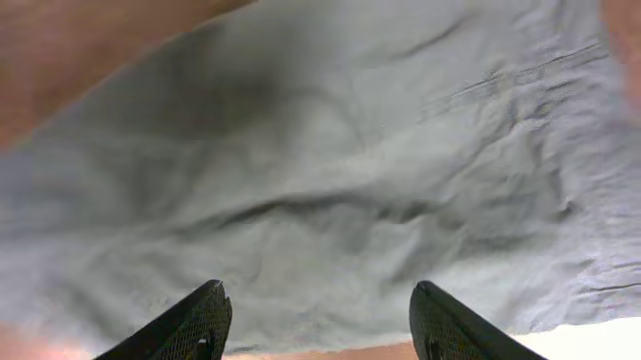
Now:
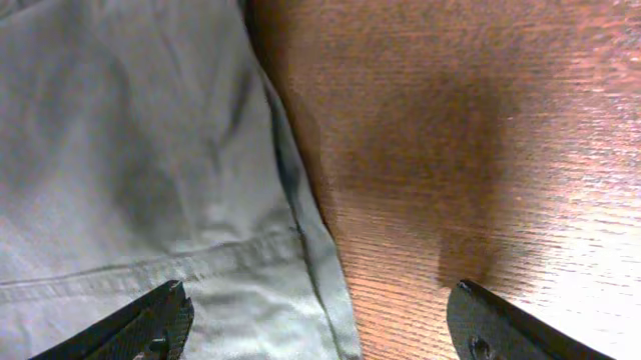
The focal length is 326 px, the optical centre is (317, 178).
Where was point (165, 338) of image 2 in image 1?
on the gripper
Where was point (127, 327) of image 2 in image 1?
on the gripper
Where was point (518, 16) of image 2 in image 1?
out of view
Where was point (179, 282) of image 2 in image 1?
on the gripper
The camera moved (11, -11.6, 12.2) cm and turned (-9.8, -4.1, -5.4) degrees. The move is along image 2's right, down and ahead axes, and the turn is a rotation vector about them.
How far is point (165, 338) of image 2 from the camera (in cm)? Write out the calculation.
Match in image 1: it moves with the camera, so can't triangulate
Depth ≈ 8.2 cm
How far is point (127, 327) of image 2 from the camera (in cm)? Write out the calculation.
Match in image 1: it moves with the camera, so can't triangulate
Depth ≈ 6.6 cm
